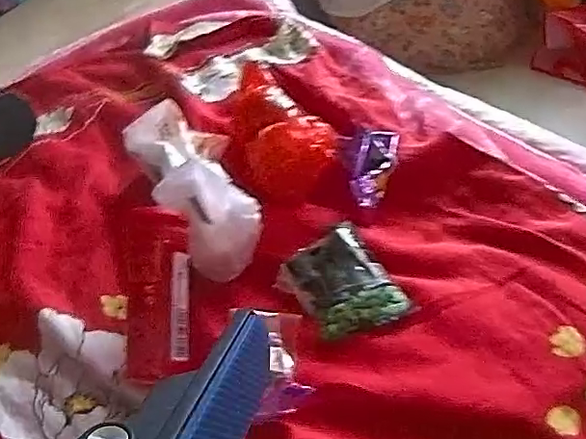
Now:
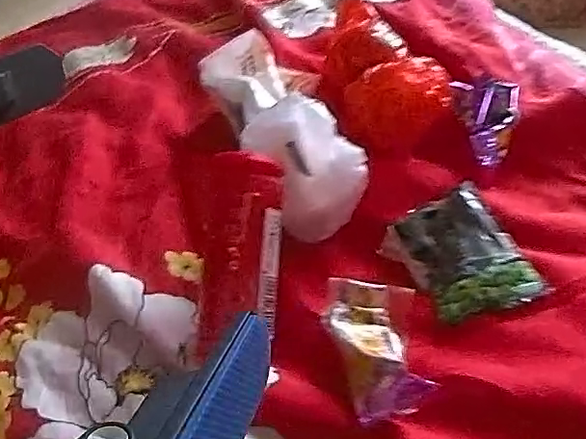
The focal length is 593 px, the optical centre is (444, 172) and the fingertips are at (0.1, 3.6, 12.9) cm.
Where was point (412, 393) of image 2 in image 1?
[291, 397]
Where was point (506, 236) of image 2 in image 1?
[377, 265]
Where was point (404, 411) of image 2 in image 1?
[285, 412]
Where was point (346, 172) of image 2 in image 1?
[242, 220]
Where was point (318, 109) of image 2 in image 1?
[213, 168]
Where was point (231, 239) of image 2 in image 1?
[147, 280]
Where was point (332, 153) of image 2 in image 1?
[227, 204]
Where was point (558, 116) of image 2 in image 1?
[433, 158]
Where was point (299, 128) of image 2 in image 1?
[199, 185]
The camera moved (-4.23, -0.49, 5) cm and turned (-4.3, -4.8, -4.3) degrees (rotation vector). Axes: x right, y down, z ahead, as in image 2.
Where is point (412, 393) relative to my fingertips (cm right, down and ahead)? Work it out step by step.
Match in image 1: (291, 397)
Lens distortion: too large to triangulate
Depth by eye ≈ 20.4 cm
Right of the camera ≈ -1.2 cm
Down from the camera ≈ 8.0 cm
From the fingertips = (right, down, depth) - fingertips = (-1.2, 8.0, 20.4) - (0.1, 3.6, 12.9) = (-1.3, 4.4, 7.5) cm
If I closed now, would that point be between the fingertips? no
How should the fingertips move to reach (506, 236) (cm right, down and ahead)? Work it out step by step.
Match in image 1: (377, 265)
Lens distortion: small
Corrected for the turn = (377, 265) rotated by (4.3, 4.8, 4.3) degrees = (422, 216)
Disparity in x = 422 - 506 = -84 px
Pixels from centre = 422 - 444 = -22 px
Depth = (focal length * move right - pixels from centre * move ahead) / disparity = (593 * (-4.23) - (-22) * 5) / (-84) = (-2508.39 - (-110)) / (-84) = -2398.39 / (-84) = 28.6 cm
Right of the camera = (x - centre x) * depth / focal length = (506 - 444) * 28.6 / 593 = 3.0 cm
Down from the camera = (y - centre y) * depth / focal length = (236 - 172) * 28.6 / 593 = 3.1 cm
From the fingertips = (right, down, depth) - fingertips = (3.0, 3.1, 28.6) - (0.1, 3.6, 12.9) = (2.9, -0.5, 15.7) cm
If I closed now, would that point be between the fingertips? no
